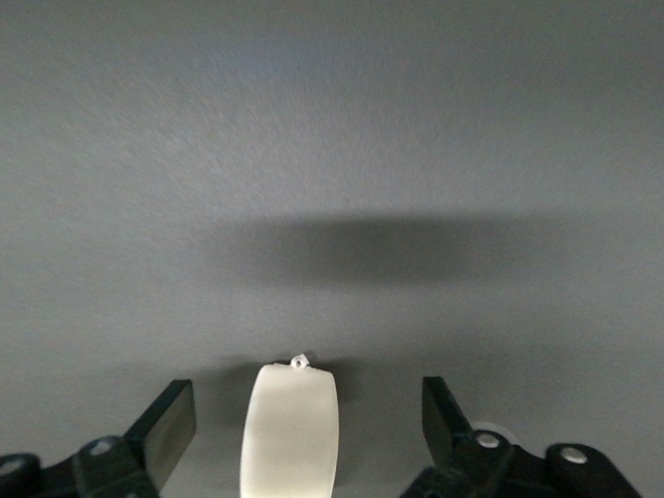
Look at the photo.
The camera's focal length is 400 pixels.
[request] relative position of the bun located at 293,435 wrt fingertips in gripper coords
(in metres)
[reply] left 0.006 meters, down 0.005 meters, back 0.013 meters
